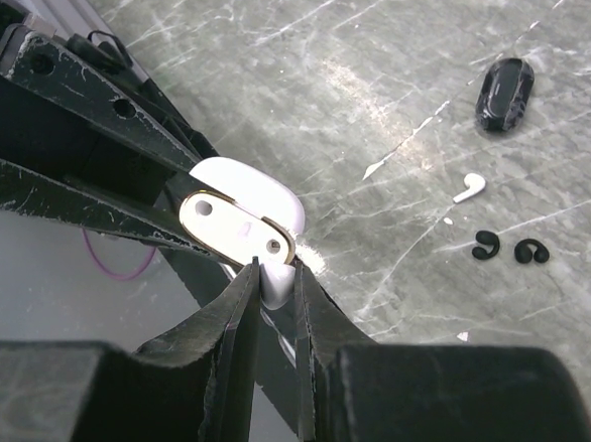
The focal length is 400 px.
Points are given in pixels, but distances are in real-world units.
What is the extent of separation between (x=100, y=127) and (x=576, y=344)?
1.286 ft

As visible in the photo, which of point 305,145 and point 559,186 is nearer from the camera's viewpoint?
point 559,186

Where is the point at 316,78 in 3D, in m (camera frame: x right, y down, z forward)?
(0.022, -0.151, 0.420)

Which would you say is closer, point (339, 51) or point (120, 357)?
point (120, 357)

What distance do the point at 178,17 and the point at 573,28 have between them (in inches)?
16.36

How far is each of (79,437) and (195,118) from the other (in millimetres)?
461

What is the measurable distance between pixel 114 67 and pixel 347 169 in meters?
0.255

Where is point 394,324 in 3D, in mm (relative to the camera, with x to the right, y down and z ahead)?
(95, 99, 379)

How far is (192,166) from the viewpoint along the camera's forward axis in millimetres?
178

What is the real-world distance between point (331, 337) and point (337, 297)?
0.322 metres

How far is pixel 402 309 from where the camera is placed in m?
0.378

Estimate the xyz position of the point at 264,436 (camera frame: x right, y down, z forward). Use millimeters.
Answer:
(-32, 222, 403)

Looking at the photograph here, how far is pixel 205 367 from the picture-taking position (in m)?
0.058

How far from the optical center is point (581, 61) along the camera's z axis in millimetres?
351

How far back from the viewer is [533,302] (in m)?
0.347

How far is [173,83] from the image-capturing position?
471 millimetres

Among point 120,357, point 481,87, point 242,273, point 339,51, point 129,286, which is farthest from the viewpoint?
point 129,286

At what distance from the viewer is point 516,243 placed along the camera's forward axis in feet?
1.164

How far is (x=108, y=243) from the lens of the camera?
1.562 ft

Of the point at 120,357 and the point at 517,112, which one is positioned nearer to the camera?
the point at 120,357

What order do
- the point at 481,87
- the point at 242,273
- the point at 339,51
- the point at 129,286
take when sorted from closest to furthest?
the point at 242,273 < the point at 481,87 < the point at 339,51 < the point at 129,286

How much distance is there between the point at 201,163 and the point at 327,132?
0.266 meters

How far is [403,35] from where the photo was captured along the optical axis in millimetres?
397
